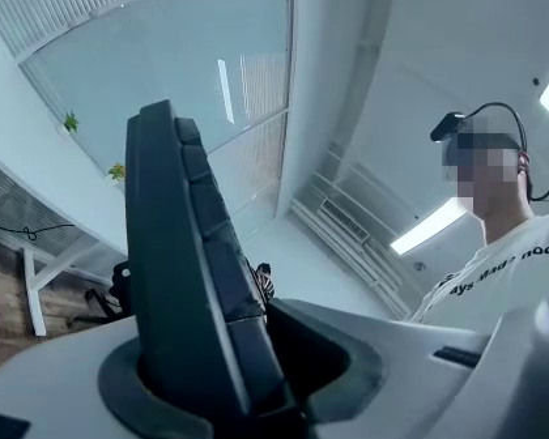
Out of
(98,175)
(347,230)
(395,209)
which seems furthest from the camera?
(347,230)

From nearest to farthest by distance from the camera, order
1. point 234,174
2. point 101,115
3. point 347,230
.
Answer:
point 101,115 < point 234,174 < point 347,230

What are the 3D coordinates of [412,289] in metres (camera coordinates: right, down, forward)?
(2.344, 1.183, 3.041)

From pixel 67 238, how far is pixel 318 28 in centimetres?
230.0

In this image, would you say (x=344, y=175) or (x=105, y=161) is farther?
(x=344, y=175)

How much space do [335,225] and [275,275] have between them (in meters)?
1.247

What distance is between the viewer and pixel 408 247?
2.164m

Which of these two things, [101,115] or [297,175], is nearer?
[101,115]

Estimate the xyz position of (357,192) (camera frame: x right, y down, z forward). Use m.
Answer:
(1.287, -0.398, 3.003)

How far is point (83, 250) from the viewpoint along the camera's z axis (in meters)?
0.677

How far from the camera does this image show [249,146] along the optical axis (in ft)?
5.308

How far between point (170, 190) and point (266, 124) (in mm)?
1687

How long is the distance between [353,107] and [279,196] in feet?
5.014

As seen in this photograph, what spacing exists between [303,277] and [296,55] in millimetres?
2953

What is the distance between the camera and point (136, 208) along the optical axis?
6.6 cm

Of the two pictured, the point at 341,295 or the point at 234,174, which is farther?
the point at 341,295

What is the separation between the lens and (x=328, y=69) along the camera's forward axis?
61.43 inches

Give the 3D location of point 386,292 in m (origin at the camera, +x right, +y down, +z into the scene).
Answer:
(1.804, 1.159, 2.987)

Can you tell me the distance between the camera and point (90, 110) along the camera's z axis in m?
0.571

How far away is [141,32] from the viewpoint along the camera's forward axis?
1.638 feet

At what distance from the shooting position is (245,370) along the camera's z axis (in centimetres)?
5.6

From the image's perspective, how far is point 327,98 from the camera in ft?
6.182

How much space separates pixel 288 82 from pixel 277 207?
1974 mm
